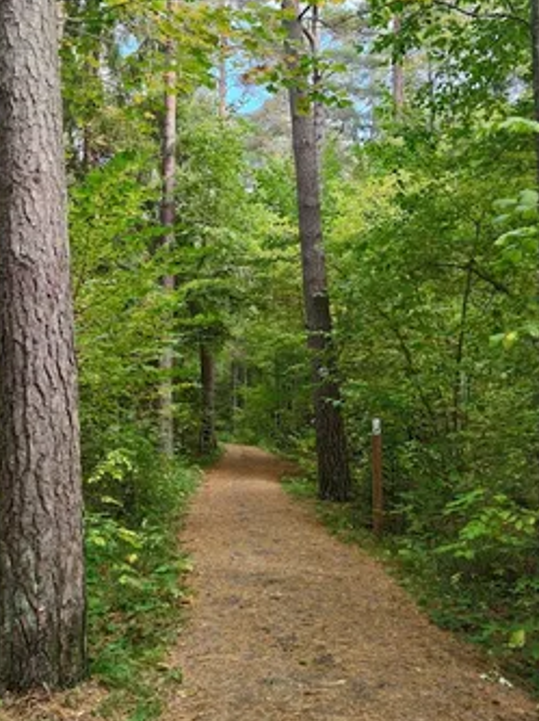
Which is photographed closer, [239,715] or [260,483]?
[239,715]

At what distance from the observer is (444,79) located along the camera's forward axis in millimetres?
6592

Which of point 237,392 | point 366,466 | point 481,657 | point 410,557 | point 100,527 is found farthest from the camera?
point 237,392

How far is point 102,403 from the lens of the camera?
6330 millimetres

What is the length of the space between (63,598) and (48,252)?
5.64 feet

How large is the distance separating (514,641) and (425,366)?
14.2ft

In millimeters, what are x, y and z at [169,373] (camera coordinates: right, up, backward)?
(-971, -98, -6393)

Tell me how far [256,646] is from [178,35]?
3775 millimetres

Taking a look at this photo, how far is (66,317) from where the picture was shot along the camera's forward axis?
3.39 m

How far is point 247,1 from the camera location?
404 centimetres

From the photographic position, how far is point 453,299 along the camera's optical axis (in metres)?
7.17

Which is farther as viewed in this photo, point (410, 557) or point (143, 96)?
point (410, 557)

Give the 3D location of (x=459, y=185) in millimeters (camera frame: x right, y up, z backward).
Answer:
(1887, 1757, -6385)

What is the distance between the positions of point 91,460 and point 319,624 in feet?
10.2

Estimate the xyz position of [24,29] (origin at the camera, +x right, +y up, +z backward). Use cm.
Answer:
(-128, 173, -318)

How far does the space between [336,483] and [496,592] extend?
160 inches

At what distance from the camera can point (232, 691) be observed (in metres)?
3.57

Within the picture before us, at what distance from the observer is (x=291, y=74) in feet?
14.7

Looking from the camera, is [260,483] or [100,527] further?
[260,483]

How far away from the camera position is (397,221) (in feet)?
22.3

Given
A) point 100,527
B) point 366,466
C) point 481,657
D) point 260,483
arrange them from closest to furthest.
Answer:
1. point 481,657
2. point 100,527
3. point 366,466
4. point 260,483

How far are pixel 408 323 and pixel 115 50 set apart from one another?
14.8ft

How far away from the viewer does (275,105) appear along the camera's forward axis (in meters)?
24.2
